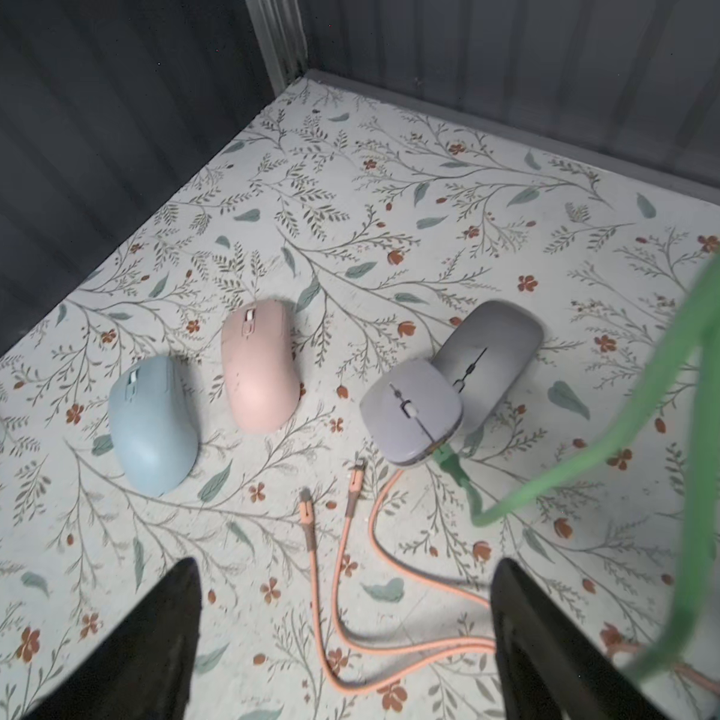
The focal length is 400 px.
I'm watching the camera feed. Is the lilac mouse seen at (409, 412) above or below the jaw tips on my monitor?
Above.

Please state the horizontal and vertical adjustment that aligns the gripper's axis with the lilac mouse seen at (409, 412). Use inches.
Right: 1.5 inches, then down: 2.6 inches.

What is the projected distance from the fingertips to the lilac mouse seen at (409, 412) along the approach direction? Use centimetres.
~16.4 centimetres.

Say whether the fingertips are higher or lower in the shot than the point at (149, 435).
Lower.

